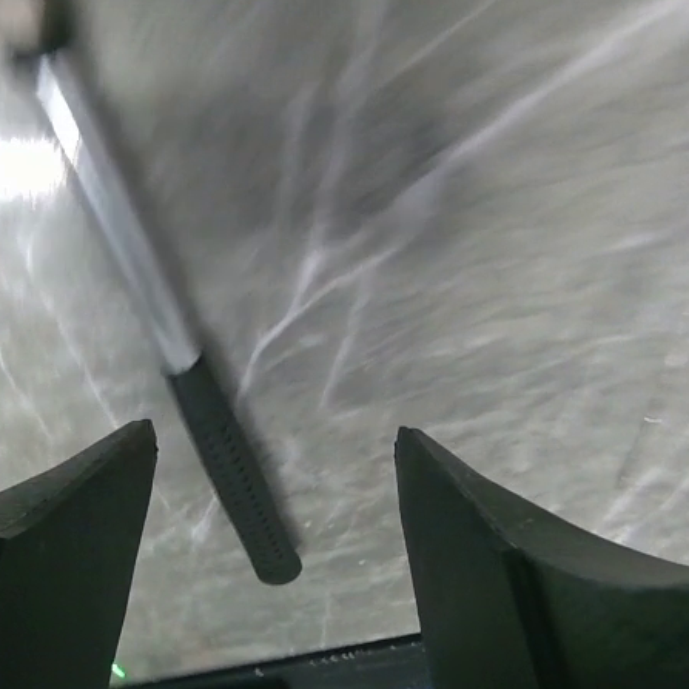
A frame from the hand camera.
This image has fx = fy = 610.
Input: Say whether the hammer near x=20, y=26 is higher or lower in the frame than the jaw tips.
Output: higher
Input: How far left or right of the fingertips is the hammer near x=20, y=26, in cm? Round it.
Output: left by 6
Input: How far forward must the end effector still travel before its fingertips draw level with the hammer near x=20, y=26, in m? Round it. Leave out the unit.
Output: 0.06
